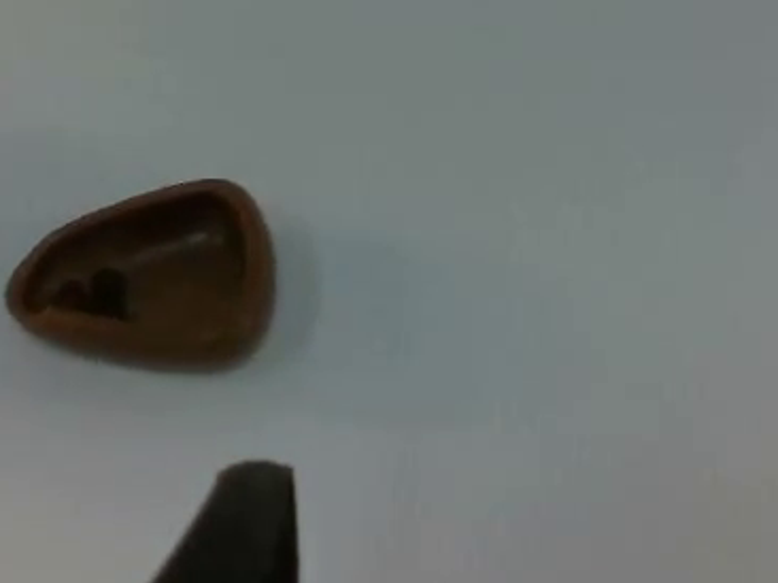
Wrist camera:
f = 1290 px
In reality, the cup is 0.06 meters wide.
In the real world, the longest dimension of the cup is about 0.09 meters.
